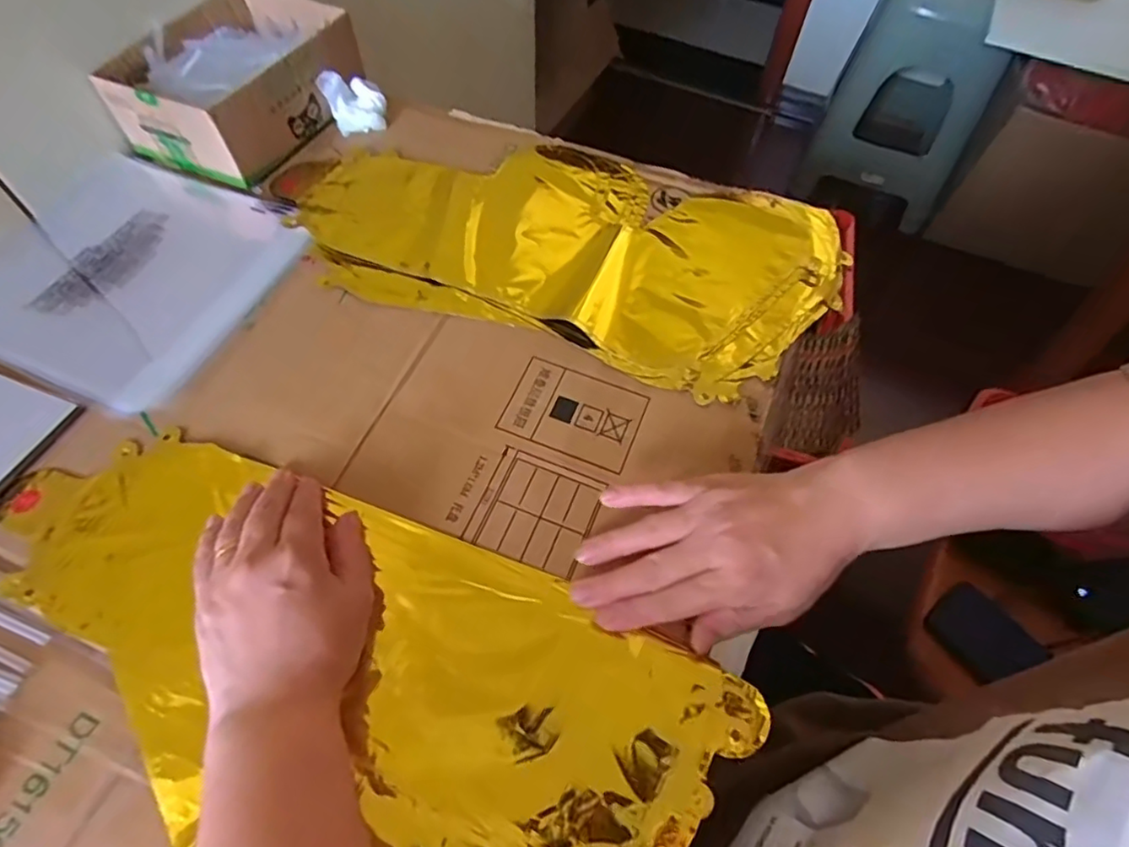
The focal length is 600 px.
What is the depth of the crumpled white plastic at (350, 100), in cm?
54.9
